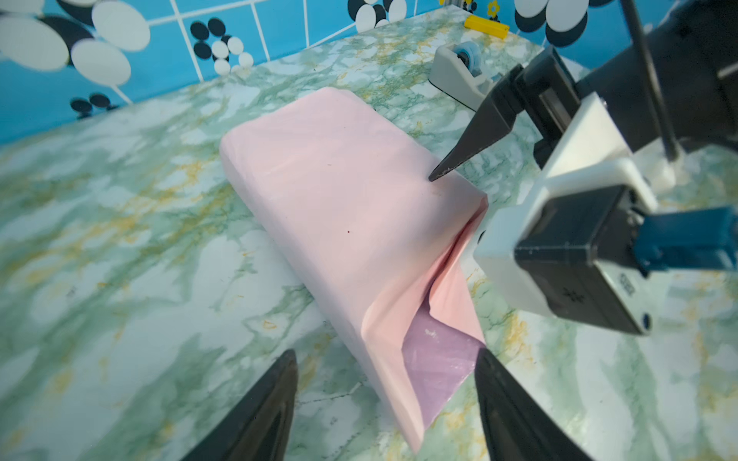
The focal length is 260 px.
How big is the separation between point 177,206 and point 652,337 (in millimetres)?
473

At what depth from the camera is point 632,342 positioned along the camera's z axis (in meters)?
0.224

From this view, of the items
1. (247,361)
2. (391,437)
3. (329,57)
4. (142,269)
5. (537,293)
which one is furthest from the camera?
(329,57)

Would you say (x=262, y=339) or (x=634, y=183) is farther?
(x=262, y=339)

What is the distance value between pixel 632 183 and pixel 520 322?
183mm

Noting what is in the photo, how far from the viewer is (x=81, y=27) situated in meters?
0.325

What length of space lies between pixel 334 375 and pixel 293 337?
0.146 ft

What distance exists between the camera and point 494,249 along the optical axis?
9.3 cm

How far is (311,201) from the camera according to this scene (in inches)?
7.65

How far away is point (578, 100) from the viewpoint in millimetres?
124

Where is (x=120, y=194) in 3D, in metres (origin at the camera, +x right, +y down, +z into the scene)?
(-0.286, -0.023, 0.282)

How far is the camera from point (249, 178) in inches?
8.13

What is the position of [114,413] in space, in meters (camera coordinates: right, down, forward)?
(-0.187, 0.129, 0.181)

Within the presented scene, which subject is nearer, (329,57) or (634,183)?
(634,183)

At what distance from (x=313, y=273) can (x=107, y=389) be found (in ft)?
0.582

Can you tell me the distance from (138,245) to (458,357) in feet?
1.023

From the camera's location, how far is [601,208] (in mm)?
78

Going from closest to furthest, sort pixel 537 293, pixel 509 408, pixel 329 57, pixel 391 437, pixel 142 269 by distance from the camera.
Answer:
pixel 509 408 → pixel 537 293 → pixel 391 437 → pixel 142 269 → pixel 329 57

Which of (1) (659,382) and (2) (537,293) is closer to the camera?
(2) (537,293)

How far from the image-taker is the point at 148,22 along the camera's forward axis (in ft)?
1.191

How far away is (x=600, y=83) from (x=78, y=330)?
0.390 meters

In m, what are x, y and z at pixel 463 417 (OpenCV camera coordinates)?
(0.060, 0.139, 0.190)

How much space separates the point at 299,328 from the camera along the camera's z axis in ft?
0.710
